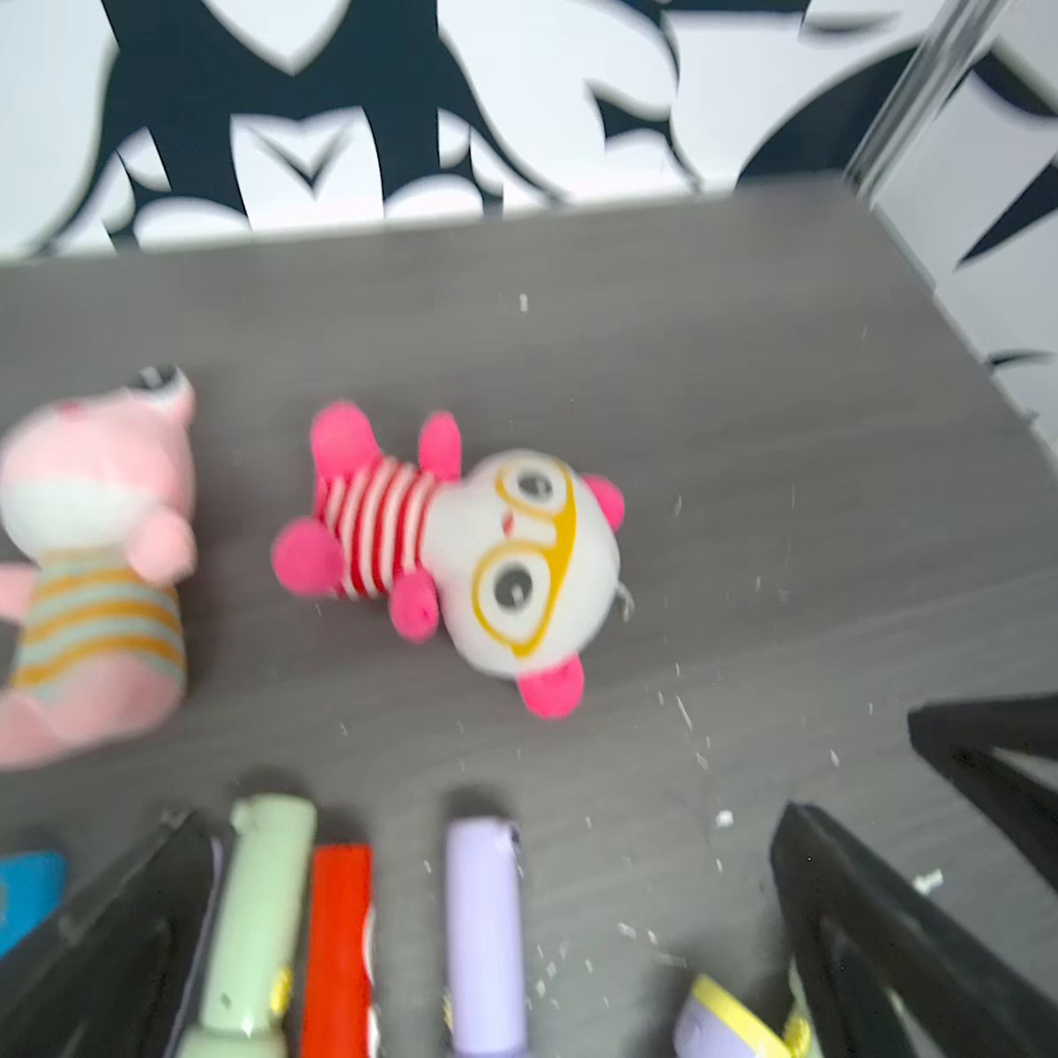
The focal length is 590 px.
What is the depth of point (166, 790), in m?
0.321
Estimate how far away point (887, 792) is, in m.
0.355
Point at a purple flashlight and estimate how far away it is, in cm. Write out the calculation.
Position in the image: (480, 857)
Edges: (447, 940), (521, 936)
Size in pixels = sqrt((521 - 447)^2 + (940 - 936)^2) = 74 px
Real size: about 3.6 cm
Distance from the camera = focal length * real size / size in pixels = 590 * 3.6 / 74 = 28.7 cm
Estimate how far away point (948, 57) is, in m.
0.559
